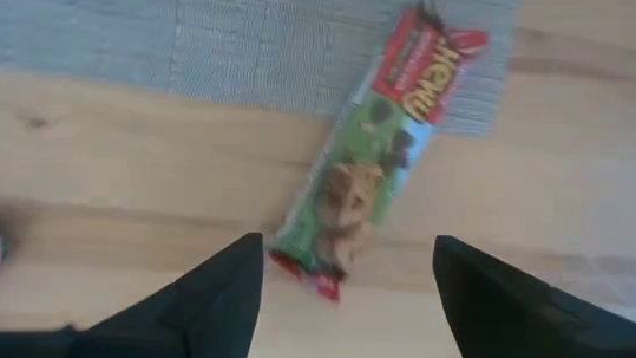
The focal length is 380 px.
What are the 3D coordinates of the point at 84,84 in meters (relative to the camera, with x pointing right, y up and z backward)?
(-0.079, 0.032, -0.128)

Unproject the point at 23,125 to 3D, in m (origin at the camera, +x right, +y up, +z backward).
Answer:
(-0.101, 0.018, -0.128)

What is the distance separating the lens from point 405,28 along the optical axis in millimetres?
137

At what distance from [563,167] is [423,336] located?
3.77 inches

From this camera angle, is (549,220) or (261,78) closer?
(261,78)

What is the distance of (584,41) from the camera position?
0.499 feet

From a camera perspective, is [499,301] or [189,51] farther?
[189,51]

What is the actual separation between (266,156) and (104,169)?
0.058m

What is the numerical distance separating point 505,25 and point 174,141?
131mm

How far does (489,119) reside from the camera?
152 millimetres

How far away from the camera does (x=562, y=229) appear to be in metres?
0.170

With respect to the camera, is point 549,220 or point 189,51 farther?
point 549,220

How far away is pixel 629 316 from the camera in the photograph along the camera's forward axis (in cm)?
18.6

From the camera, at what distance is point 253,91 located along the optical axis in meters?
0.137

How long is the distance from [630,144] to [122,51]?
0.208 meters

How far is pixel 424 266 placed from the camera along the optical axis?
6.41 inches

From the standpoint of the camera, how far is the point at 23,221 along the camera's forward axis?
13.5cm

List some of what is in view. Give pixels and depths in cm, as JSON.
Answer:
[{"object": "grey mat", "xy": [234, 30], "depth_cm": 13.1}, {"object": "brown-green-red granola bar", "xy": [365, 189], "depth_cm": 14.3}]
